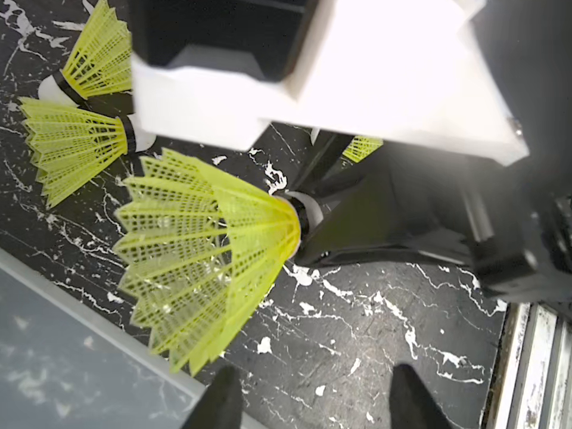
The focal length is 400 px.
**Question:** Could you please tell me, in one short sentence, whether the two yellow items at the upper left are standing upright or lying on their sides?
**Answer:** They are lying on their sides.

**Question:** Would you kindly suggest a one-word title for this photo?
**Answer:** Shuttlecocks

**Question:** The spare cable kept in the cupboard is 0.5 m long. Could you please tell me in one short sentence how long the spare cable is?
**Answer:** The spare cable is 0.5 m long.

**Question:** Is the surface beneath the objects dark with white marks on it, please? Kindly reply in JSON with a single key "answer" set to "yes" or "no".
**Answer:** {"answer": "yes"}

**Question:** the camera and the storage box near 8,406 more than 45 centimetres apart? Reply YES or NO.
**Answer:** NO

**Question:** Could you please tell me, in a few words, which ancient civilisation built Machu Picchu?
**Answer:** The Inca civilisation

